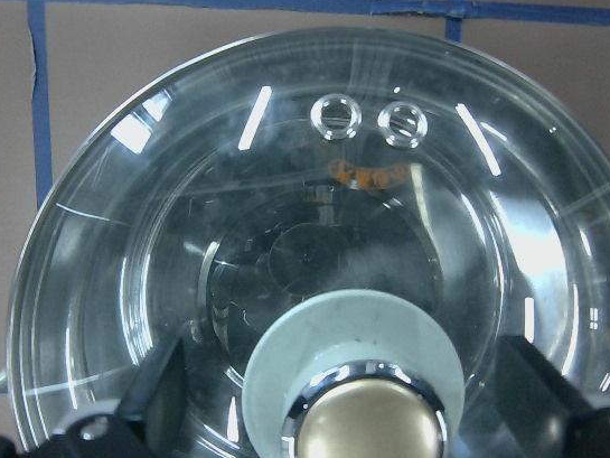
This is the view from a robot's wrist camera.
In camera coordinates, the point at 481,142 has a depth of nineteen centimetres.
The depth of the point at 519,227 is twenty centimetres.
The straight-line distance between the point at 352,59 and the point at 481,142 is six centimetres.
